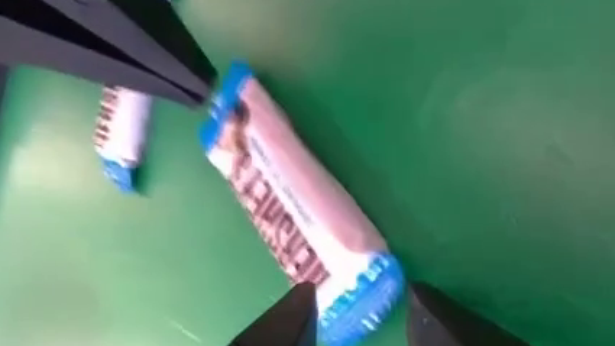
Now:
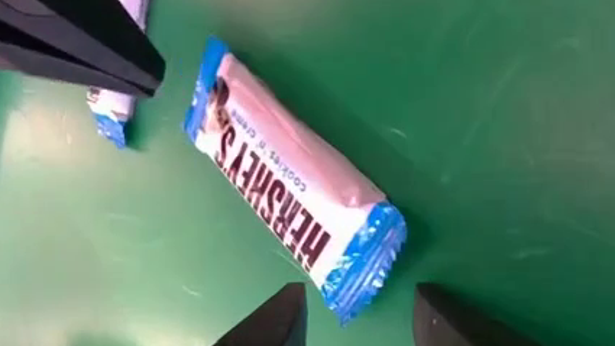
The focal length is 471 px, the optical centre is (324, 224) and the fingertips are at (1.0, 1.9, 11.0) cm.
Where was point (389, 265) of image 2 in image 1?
[383, 313]
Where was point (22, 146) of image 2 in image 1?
[27, 182]
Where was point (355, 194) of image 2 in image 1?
[358, 238]
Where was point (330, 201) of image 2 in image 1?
[335, 242]
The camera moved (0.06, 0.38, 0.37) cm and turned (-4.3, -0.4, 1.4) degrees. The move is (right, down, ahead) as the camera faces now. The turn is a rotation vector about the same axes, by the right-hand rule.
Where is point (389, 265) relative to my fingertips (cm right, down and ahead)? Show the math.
Same point in image 1: (383, 313)
Lens distortion: small, but the shift is too small to rely on once the turn is undone
Estimated depth ≈ 10.5 cm
Right of the camera = (x − centre x) × depth / focal length = (389 − 324) × 10.5 / 471 = 1.4 cm
Down from the camera = (y − centre y) × depth / focal length = (265 − 224) × 10.5 / 471 = 0.9 cm
Offset = (right, down, depth) − fingertips = (1.4, 0.9, 10.5) − (1.0, 1.9, 11.0) = (0.4, -1.0, -0.5) cm
Between the fingers? maybe
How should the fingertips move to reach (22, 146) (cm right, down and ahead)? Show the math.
Same point in image 1: (27, 182)
Lens distortion: small
With the camera's turn undone = (27, 182) rotated by (4.3, 0.4, -1.4) degrees = (28, 154)
Shift in y = 154 − 146 = 8 px, too small to triangulate
Estimated depth ≈ 25.6 cm
Right of the camera ≈ -16.6 cm
Down from the camera ≈ -4.2 cm
Offset = (right, down, depth) − fingertips = (-16.6, -4.2, 25.6) − (1.0, 1.9, 11.0) = (-17.6, -6.1, 14.6) cm
Between the fingers? no
